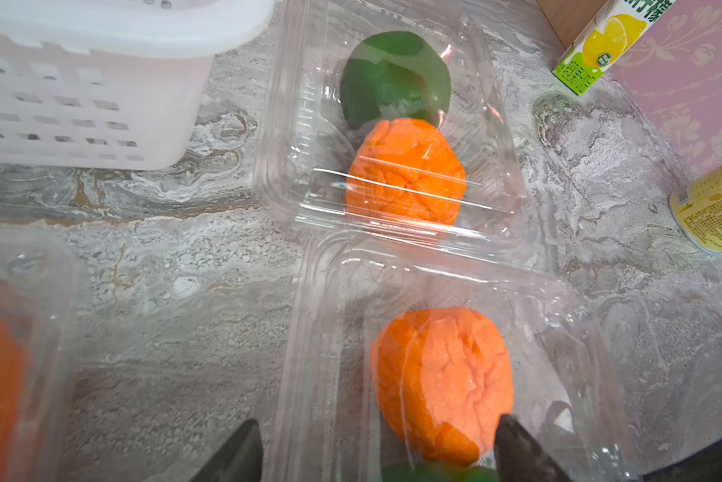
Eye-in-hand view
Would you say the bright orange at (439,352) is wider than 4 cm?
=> Yes.
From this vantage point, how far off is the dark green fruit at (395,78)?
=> About 20.0 cm.
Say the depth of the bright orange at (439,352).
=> About 13.9 cm.
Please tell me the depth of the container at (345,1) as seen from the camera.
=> About 31.2 cm.
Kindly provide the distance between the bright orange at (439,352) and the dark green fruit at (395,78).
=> About 14.7 cm.
